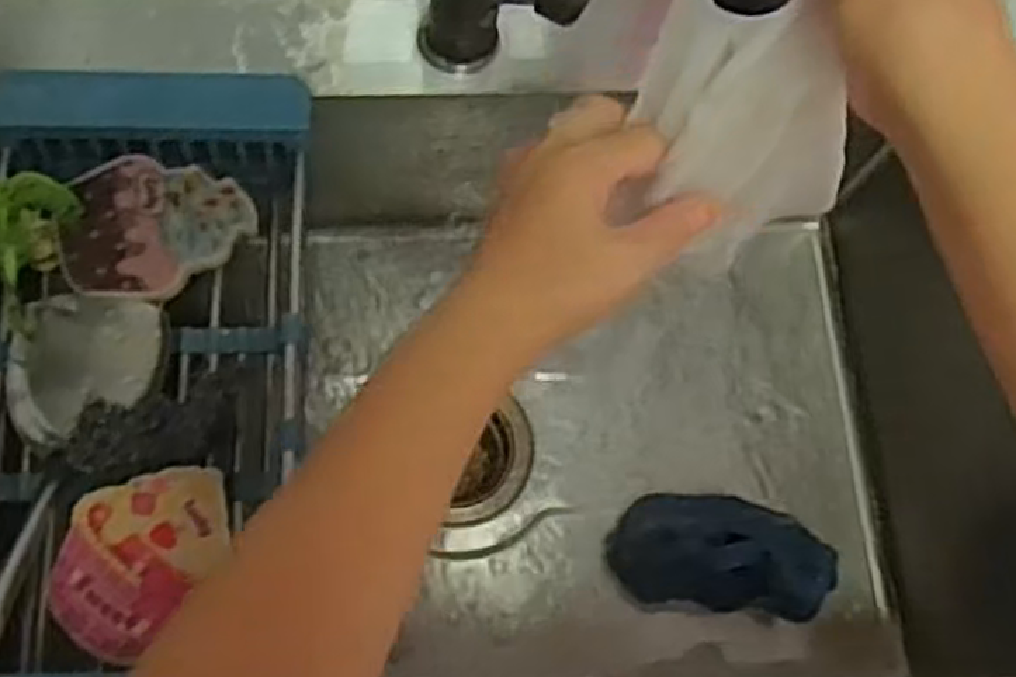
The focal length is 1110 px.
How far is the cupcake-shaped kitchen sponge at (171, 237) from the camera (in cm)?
69.6
